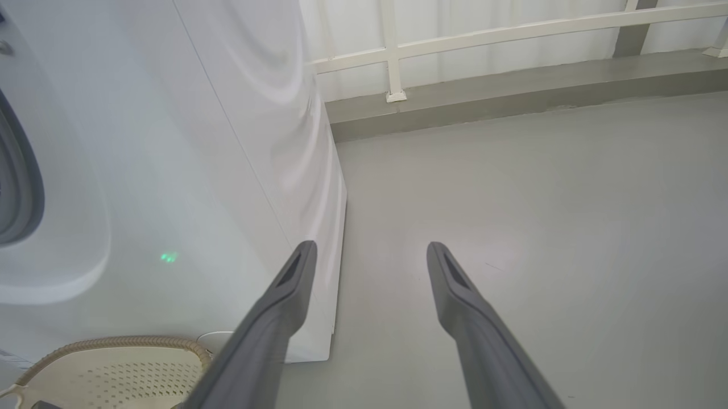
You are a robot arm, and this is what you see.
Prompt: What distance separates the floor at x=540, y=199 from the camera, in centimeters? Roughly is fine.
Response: 62 centimeters or so.

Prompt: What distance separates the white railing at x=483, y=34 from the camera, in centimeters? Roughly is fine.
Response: 91 centimeters or so.

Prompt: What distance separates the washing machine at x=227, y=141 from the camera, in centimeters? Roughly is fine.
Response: 22 centimeters or so.

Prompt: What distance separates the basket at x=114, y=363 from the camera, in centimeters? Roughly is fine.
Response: 38 centimeters or so.

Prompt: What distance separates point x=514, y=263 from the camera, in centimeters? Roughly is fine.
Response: 50 centimeters or so.

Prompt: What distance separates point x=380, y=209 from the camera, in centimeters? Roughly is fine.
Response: 69 centimeters or so.

